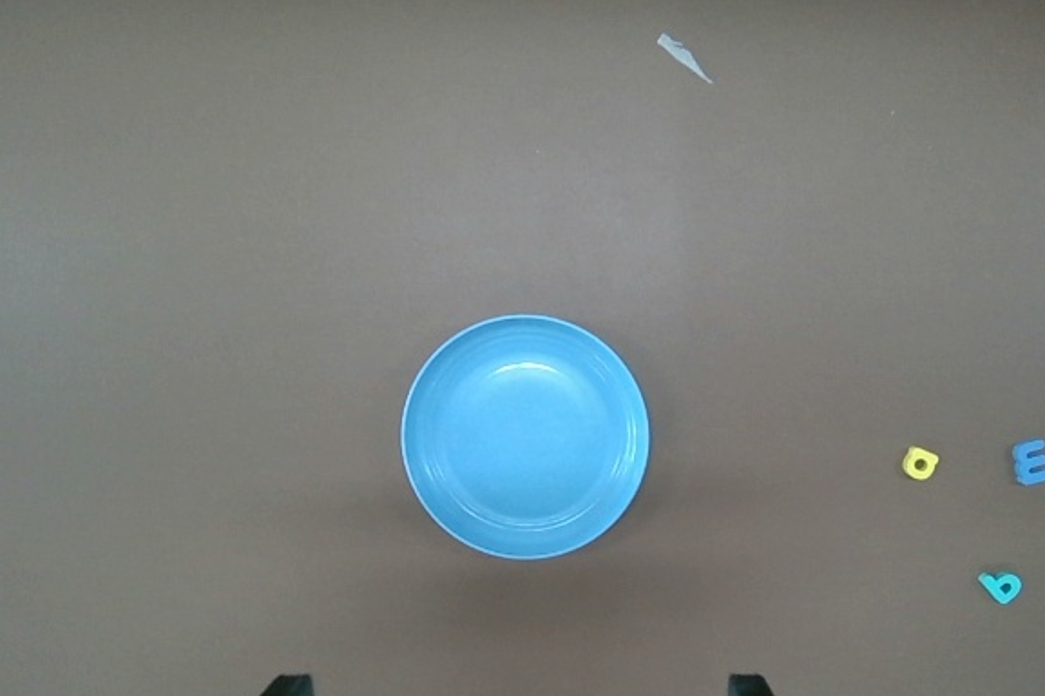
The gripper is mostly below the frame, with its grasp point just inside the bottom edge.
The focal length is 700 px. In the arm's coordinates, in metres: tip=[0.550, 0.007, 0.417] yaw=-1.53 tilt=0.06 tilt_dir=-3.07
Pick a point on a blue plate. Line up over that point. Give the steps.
Blue plate: pixel (526, 437)
Spot straight below the gripper: (553, 423)
Error right in the image: about -0.022 m
Error up in the image: about -0.011 m
Image right, in the arm's axes = (cos(yaw), sin(yaw)) = (cos(-1.53), sin(-1.53)) = (0.041, -0.999)
Image up, in the arm's axes = (-sin(yaw), cos(yaw)) = (0.999, 0.041)
Move = error right * image right + error up * image up = -0.022 * (0.041, -0.999) + (-0.011) * (0.999, 0.041) = (-0.012, 0.022) m
New position = tip + move = (0.550, 0.007) + (-0.012, 0.022) = (0.538, 0.029) m
Length of the move = sqrt((-0.012)^2 + 0.022^2) = 0.025 m
Lined up before the move (within 0.02 m)? 0.025 >= 0.02, so no
